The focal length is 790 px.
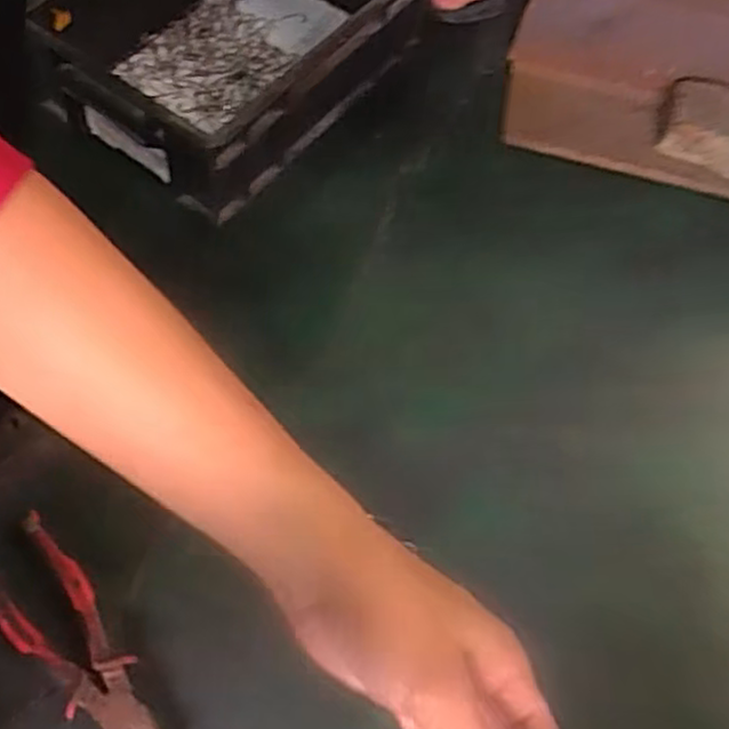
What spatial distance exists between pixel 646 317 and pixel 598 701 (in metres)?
0.312

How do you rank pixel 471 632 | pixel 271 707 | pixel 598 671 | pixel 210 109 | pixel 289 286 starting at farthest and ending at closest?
pixel 210 109 → pixel 289 286 → pixel 598 671 → pixel 271 707 → pixel 471 632

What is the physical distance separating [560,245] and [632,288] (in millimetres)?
73

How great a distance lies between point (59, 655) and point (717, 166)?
2.381 feet

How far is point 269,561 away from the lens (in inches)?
11.61

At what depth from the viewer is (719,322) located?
72.9cm

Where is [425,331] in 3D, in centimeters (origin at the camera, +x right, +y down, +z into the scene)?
(5.0, -3.1, 68.8)

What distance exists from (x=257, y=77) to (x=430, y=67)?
0.618 ft

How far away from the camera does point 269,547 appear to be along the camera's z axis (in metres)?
0.293

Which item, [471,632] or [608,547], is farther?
[608,547]

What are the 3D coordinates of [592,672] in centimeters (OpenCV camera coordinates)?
(15.7, 21.5, 60.6)

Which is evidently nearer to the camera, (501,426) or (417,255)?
(501,426)

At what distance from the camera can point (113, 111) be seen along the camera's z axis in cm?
62.6

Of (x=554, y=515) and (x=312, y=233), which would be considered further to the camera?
(x=312, y=233)

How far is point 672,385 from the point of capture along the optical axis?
2.273 feet

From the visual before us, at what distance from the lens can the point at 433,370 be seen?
67.2cm

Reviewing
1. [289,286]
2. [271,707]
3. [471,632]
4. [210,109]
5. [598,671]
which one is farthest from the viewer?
[210,109]

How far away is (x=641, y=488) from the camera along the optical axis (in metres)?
0.655

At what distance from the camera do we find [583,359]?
69.2 cm

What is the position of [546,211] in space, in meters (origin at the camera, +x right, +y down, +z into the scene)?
(0.171, -0.149, 0.771)

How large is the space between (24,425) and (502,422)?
372 mm

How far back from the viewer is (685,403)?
68.9 centimetres

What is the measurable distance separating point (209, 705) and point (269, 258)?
0.356 meters
